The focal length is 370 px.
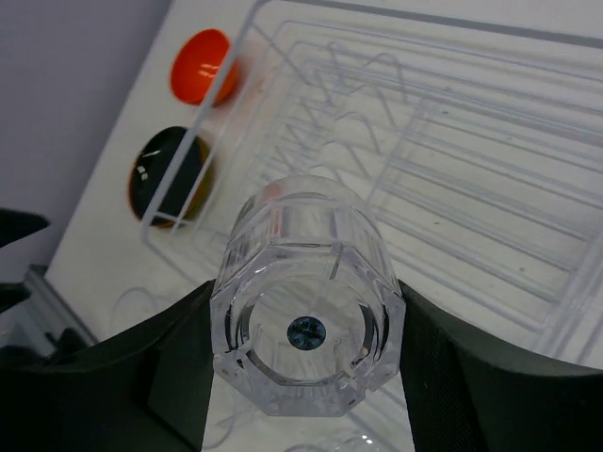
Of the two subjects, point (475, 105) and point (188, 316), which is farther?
point (475, 105)

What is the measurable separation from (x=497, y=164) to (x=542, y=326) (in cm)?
15.4

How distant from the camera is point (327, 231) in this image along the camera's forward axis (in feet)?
0.399

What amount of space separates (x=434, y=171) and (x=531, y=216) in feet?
0.329

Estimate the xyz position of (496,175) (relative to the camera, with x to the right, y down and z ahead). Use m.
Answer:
(0.181, -0.055, 0.357)

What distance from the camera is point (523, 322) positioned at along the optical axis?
322 mm

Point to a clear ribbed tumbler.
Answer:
(306, 301)

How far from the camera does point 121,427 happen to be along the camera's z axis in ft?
0.209

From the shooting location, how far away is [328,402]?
124mm

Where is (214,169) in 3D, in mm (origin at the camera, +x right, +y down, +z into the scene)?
(-138, -90, 539)

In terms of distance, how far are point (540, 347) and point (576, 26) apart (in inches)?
11.88

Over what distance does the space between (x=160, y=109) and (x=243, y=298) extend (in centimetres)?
61.0

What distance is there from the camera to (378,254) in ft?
0.424

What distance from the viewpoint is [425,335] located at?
101 millimetres

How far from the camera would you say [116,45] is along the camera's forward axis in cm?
67.7

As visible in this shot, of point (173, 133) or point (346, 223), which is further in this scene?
point (173, 133)

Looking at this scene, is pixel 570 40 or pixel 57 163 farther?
pixel 57 163

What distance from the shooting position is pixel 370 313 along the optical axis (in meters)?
0.117
